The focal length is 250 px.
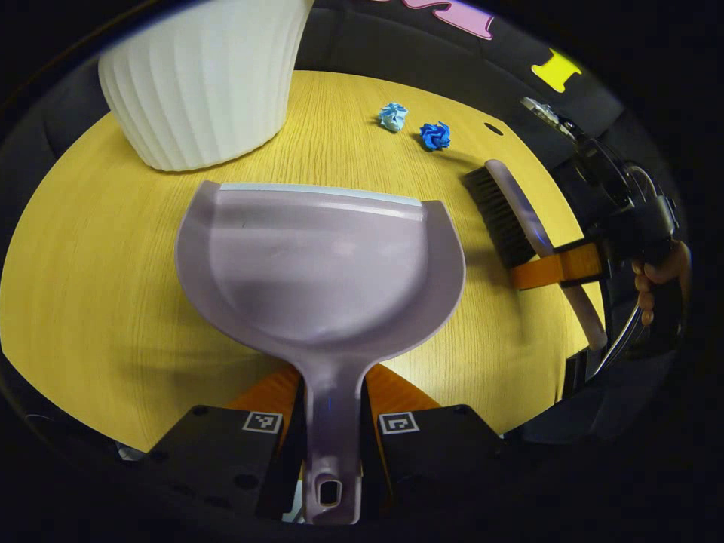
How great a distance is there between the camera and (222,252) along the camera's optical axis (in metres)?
0.148

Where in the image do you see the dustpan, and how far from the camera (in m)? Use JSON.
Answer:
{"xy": [320, 264], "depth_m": 0.164}

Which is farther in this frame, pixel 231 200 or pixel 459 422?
pixel 231 200

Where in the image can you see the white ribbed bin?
(203, 83)

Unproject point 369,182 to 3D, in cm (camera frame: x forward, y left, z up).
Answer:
(22.8, -0.9, 10.2)

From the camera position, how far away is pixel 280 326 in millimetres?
143

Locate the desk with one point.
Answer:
(90, 302)

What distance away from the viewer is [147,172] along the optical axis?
0.547 feet

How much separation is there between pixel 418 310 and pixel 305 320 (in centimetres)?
7.6

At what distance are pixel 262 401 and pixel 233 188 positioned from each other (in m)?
0.162

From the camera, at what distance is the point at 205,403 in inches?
4.75

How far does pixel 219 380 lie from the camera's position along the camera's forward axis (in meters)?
0.131

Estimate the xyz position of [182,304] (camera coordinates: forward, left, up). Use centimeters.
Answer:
(14.2, 13.3, -2.8)

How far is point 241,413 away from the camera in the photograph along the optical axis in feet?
0.226

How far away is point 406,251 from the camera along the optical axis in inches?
7.12

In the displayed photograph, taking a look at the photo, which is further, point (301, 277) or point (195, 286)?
point (301, 277)

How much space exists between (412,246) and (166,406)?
24.3 centimetres

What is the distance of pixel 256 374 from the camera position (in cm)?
14.0

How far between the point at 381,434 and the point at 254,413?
0.160 ft
